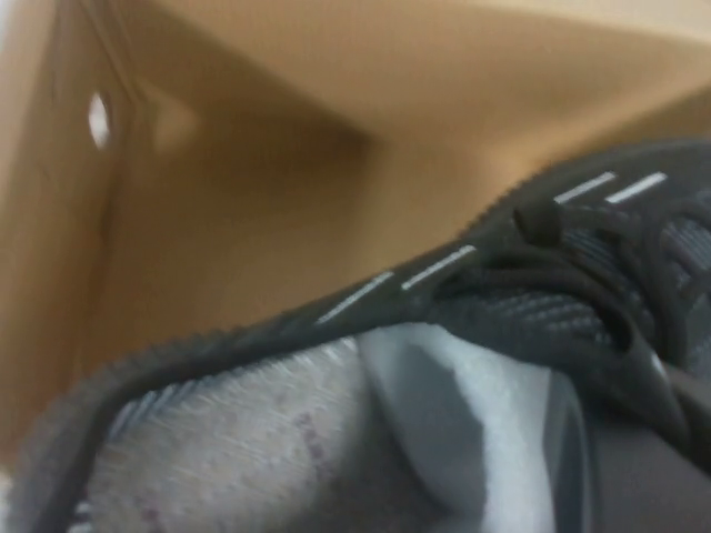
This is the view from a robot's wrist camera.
In camera coordinates, the spot at <216, 97> has a depth of 38.3 centimetres.
A straight line from the spot at <668, 61> to the spot at <27, 339> would be 31.0 centimetres long.
The real-world distance between the spot at <126, 249> and the spot at <216, 97> is approximately 10.1 centimetres.
A string stretched from the spot at <660, 122> to the spot at <638, 445> would measure 30.3 centimetres.
The z-distance from the camera to the spot at <668, 61> is 29.8 centimetres.
From where the picture was taken, the spot at <472, 77> is about 32.7 centimetres away.
Along the camera's viewing axis, the spot at <27, 339> is 30.1 centimetres out.
Of the spot at <638, 445> and the spot at <660, 122>, the camera is farther from the spot at <660, 122>.
